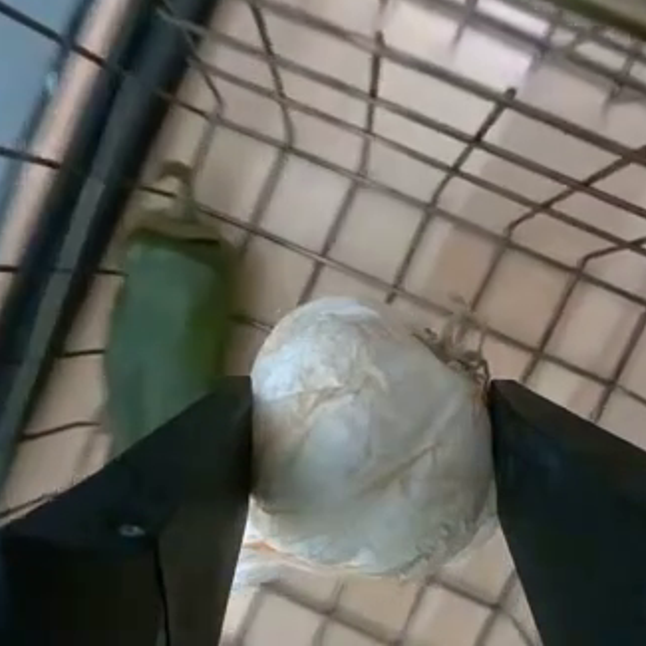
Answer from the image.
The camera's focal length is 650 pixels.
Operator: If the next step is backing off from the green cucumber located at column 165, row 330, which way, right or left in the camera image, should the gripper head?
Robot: right
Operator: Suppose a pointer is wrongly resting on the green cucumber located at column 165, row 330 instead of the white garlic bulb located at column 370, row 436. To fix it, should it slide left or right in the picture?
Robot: right
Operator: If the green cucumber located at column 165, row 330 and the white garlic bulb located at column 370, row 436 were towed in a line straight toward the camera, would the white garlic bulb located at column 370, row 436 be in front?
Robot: yes
